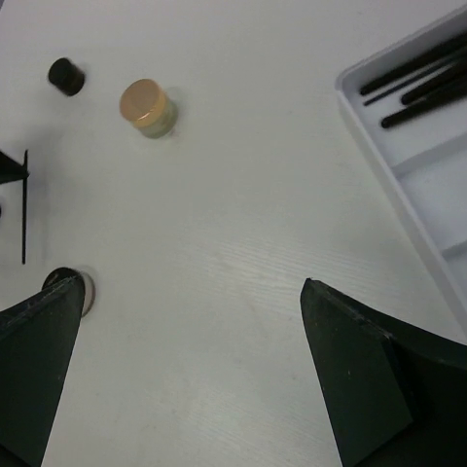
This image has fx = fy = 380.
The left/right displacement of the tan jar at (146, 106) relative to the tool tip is 5 centimeters left.
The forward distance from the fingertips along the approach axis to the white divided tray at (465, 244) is 11 centimeters.
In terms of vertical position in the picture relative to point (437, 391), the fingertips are further up.
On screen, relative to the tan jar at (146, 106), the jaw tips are lower.
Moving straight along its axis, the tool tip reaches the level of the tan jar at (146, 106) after 32 centimeters.
